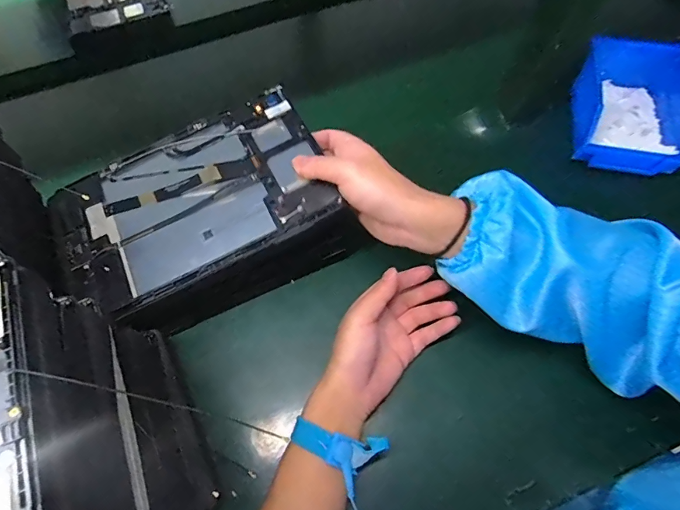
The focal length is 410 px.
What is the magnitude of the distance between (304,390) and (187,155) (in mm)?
250

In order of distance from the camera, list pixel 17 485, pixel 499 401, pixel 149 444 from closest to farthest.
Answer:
pixel 17 485
pixel 149 444
pixel 499 401

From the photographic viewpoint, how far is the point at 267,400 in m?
0.373

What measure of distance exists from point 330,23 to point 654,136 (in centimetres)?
49.3

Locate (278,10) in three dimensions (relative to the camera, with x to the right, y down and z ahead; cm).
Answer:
(-10.5, -40.8, 67.2)

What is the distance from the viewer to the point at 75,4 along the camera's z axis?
2.001 feet

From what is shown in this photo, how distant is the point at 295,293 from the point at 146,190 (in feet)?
0.567

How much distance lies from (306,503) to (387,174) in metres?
0.259

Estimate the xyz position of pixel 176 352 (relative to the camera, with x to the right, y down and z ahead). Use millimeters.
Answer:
(-145, 86, 348)

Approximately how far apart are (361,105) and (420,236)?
429 millimetres

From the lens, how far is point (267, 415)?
0.367 meters

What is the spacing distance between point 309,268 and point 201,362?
13.4 cm

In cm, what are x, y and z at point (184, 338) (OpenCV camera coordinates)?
(-14.1, 7.5, 35.7)

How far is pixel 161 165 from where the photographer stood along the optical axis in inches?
14.53

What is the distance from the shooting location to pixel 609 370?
14.17 inches

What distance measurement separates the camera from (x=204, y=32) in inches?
25.94

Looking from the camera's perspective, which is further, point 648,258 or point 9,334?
point 648,258

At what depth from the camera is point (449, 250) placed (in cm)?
33.6

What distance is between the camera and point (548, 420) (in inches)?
15.69

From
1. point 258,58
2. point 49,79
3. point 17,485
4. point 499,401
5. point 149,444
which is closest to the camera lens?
point 17,485

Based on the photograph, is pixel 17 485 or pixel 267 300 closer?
pixel 17 485

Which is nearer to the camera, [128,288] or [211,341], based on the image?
[128,288]

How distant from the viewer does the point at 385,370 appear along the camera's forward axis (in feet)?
1.175
